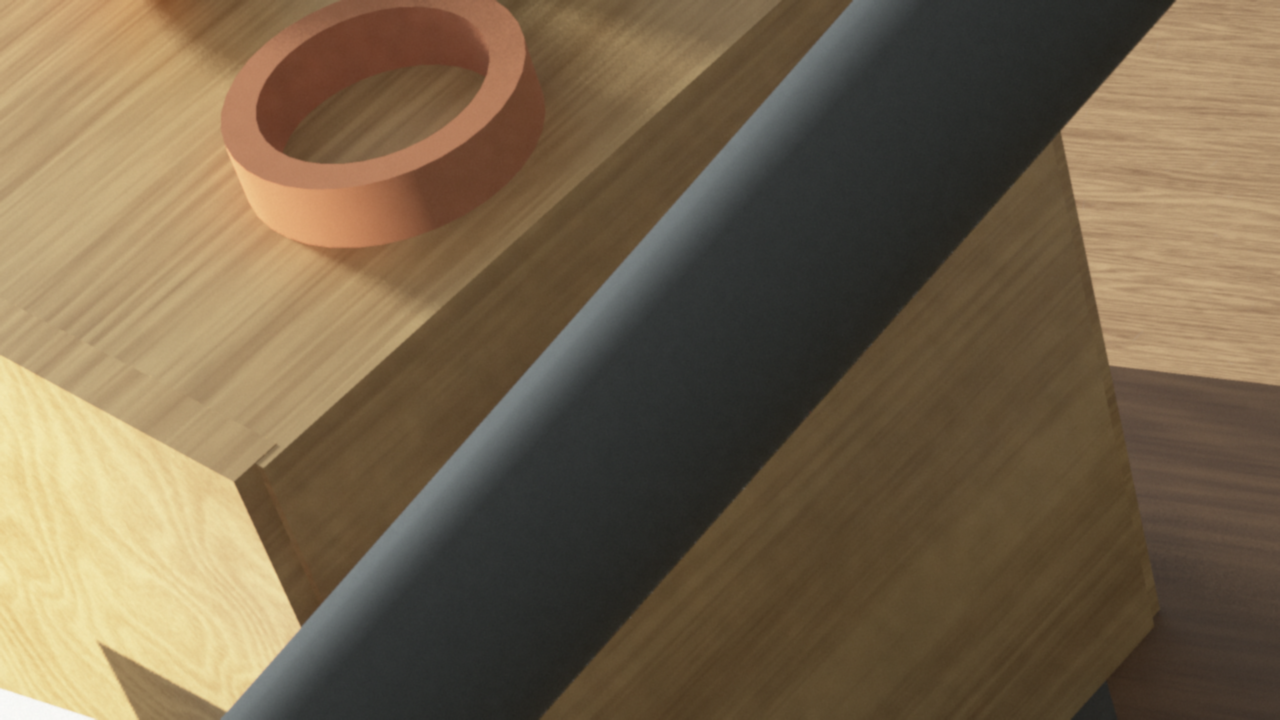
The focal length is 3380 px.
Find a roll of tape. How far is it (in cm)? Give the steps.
Location: (405, 176)
Endpoints: (235, 168), (532, 63)
Span in the image = √((532 − 235)² + (168 − 63)²) = 315 px
Actual span ≈ 9.7 cm
Distance from the camera = focal length × actual span ÷ span in the image = 3380 × 9.7 ÷ 315 = 104.1 cm
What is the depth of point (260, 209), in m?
1.05
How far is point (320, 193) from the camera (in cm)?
102.0
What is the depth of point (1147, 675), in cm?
136.7
